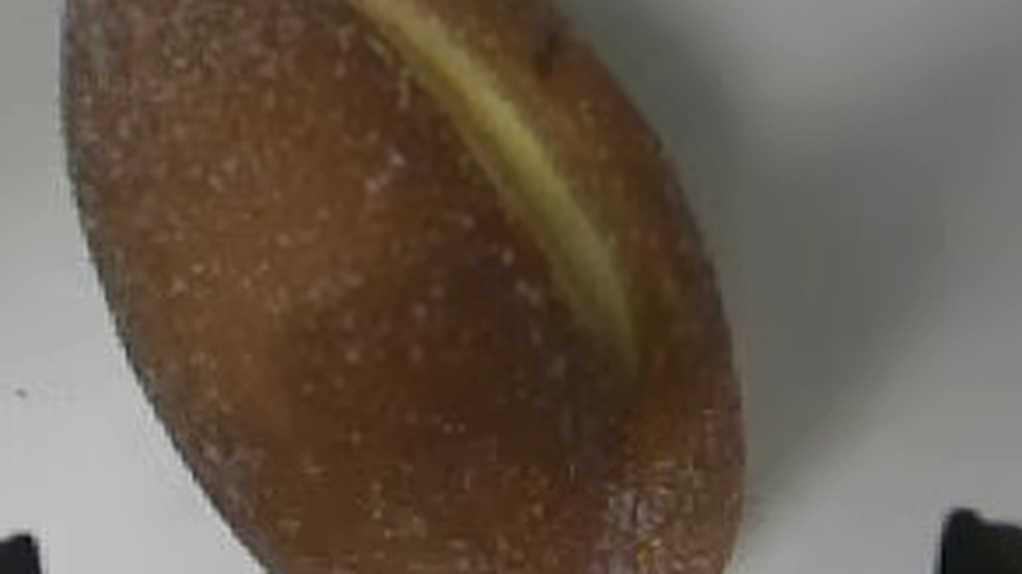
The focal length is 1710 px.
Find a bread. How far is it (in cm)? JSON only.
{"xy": [372, 281], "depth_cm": 17.1}
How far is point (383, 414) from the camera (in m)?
0.171
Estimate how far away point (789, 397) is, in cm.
23.6
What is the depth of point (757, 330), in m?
0.235
